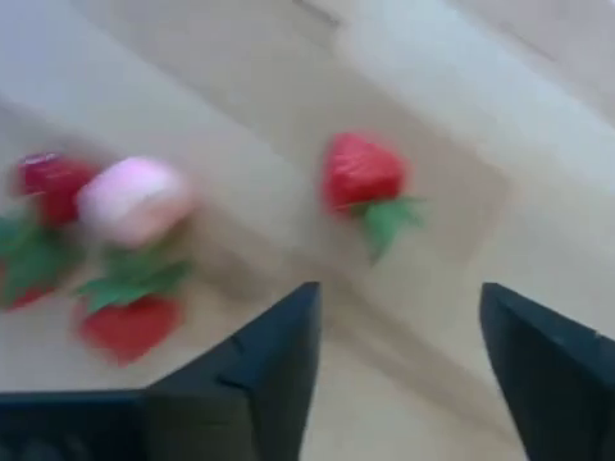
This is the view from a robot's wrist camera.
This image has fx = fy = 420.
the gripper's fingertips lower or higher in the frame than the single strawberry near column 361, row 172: lower
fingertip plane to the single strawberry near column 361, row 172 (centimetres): 6
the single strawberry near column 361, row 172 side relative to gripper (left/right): left
